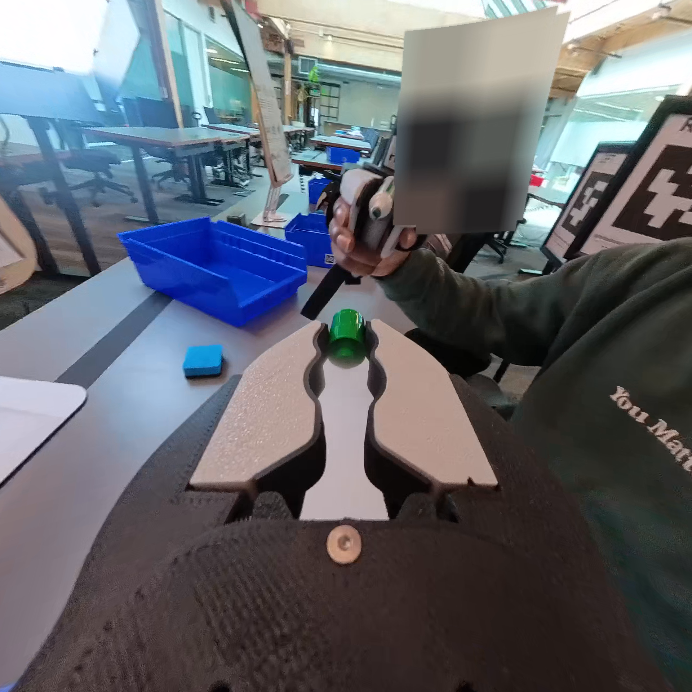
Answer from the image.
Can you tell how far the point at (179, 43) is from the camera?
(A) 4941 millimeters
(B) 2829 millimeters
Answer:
A
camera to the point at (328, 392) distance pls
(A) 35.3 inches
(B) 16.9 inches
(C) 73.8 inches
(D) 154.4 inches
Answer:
B
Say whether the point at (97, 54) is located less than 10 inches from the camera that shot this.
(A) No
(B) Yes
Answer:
A
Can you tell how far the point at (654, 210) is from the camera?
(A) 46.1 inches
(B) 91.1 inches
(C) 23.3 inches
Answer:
C
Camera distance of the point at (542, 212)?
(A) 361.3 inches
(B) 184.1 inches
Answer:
B
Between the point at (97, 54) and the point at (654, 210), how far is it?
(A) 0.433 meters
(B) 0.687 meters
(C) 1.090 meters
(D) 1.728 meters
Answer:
C
